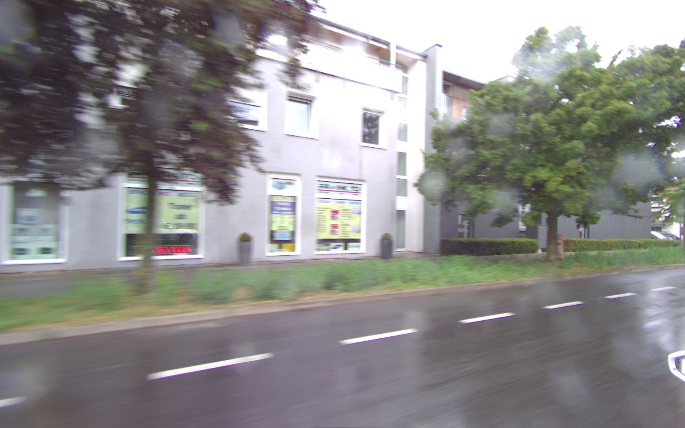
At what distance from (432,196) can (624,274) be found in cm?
568

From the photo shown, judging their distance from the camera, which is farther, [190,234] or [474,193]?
[190,234]

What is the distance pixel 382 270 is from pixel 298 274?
6.62 feet

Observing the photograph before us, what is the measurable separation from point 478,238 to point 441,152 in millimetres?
5888

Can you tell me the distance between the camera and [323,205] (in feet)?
45.0

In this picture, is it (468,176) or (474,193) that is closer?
(474,193)

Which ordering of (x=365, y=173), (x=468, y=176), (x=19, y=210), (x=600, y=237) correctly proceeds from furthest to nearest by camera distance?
(x=600, y=237)
(x=365, y=173)
(x=468, y=176)
(x=19, y=210)

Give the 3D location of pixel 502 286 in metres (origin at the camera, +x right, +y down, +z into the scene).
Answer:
(3.45, 1.48, 7.70)

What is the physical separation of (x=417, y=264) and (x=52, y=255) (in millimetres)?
9741

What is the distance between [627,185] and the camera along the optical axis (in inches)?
417

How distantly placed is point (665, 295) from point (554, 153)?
14082 millimetres

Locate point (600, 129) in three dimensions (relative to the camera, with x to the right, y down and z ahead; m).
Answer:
(6.19, -2.03, 8.51)

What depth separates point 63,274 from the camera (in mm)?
8868

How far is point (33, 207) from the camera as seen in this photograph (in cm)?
1105

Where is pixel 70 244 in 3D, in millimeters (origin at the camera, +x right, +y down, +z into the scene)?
(-7514, 735, 9603)

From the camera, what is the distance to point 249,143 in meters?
7.73

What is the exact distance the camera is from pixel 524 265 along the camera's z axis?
9.51 meters

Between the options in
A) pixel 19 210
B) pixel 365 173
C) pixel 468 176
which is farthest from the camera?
pixel 365 173

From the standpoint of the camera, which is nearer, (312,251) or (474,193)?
(474,193)

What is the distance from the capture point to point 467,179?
11.0m

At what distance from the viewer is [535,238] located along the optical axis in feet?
61.9

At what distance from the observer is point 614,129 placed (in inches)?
369

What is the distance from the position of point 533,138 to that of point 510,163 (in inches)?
33.6
